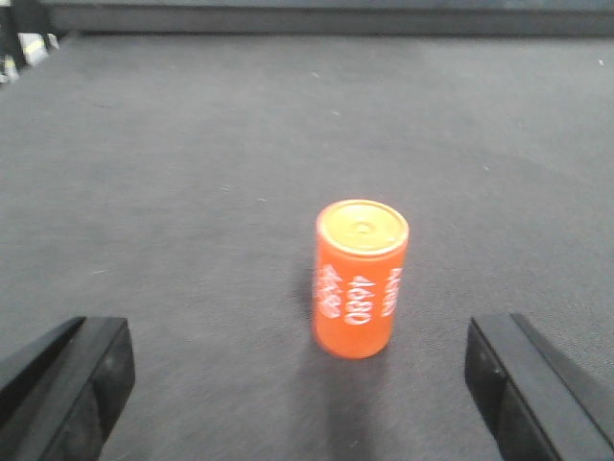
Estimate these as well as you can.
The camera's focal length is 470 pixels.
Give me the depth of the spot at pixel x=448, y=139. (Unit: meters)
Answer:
0.50 m
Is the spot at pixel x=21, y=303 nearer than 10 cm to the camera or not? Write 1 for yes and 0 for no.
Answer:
0
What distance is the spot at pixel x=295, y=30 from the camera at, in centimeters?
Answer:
75 cm
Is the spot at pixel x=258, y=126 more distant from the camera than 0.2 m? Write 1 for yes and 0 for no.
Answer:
1
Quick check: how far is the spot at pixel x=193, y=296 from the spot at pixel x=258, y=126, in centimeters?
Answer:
25 cm
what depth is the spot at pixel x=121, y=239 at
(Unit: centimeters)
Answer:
36 cm
